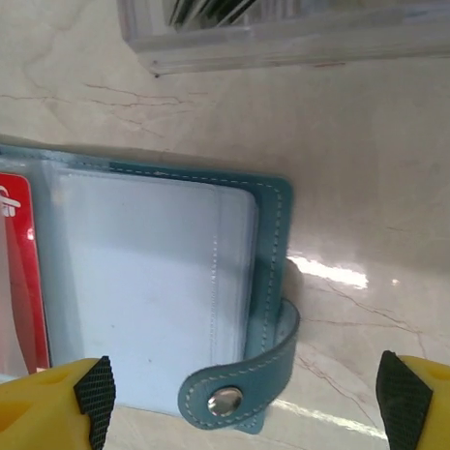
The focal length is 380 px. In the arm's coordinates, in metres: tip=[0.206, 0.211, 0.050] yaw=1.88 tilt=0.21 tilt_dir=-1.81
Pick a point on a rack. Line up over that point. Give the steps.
Rack: at (321, 29)
Going straight down, the gripper lands at: (264, 301)
Offset right in the image ≈ 0.015 m
Offset up in the image ≈ 0.080 m
Image right, in the arm's axes = (cos(yaw), sin(yaw)) = (cos(1.88), sin(1.88)) = (-0.304, 0.953)
Image up, in the arm's axes = (-sin(yaw), cos(yaw)) = (-0.953, -0.304)
Move = offset right × image right + offset up × image up = 0.015 × (-0.304, 0.953) + 0.080 × (-0.953, -0.304) = (-0.081, -0.010) m
New position = tip + move = (0.206, 0.211) + (-0.081, -0.010) = (0.125, 0.201) m
Length of the move = √((-0.081)² + (-0.010)²) = 0.082 m
Lined up to begin with (within 0.02 m)? 0.082 ≥ 0.02, so no
